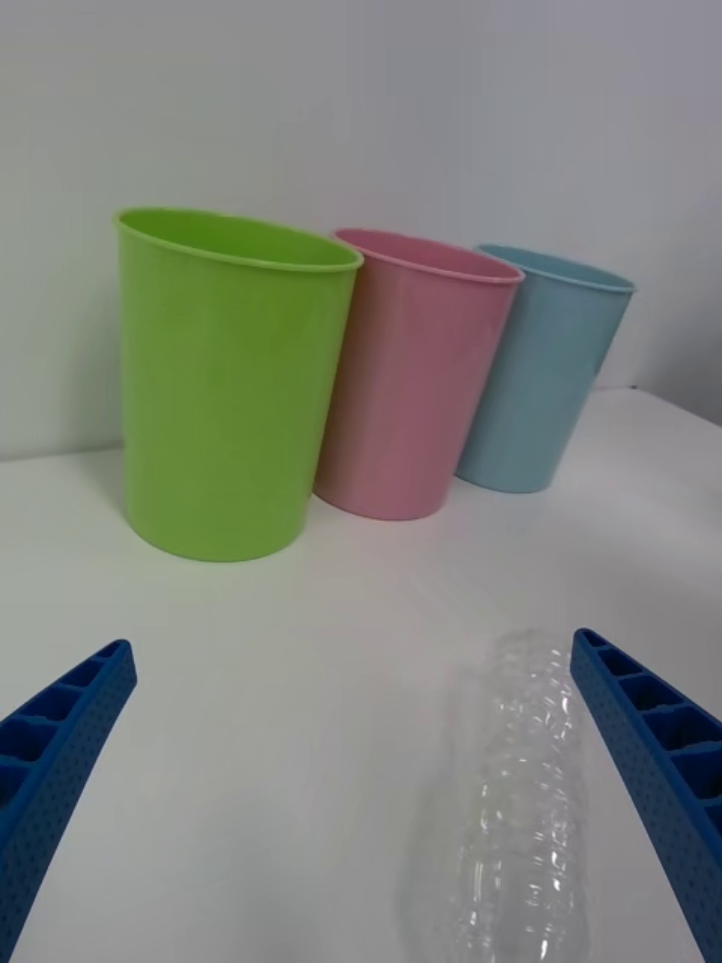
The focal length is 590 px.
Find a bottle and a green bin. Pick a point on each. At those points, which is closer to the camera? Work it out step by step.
Bottle: pixel (519, 813), depth ~ 29.1 cm
Green bin: pixel (226, 382), depth ~ 37.4 cm
Compare the depths: 29.1 < 37.4
Closer to the camera: bottle
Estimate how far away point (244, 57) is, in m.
0.453
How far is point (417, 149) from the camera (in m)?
0.575
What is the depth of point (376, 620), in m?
0.428
